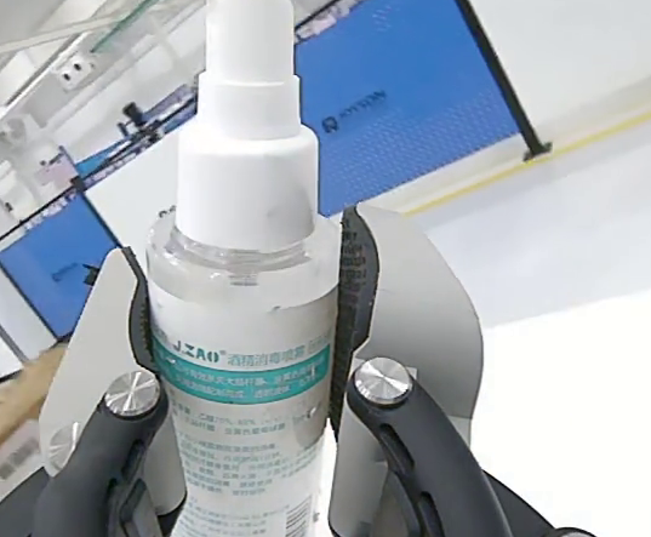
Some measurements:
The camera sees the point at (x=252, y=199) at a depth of 3.8 inches.
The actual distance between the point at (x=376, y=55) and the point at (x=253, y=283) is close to 123.6 inches.
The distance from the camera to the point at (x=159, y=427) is 3.4 inches.
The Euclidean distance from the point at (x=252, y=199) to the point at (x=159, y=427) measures 1.5 inches.
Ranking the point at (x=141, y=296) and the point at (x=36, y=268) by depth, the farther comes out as the point at (x=36, y=268).
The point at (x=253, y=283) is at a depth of 3.9 inches.
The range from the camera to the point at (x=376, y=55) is 119.0 inches.
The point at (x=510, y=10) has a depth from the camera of 106.1 inches.
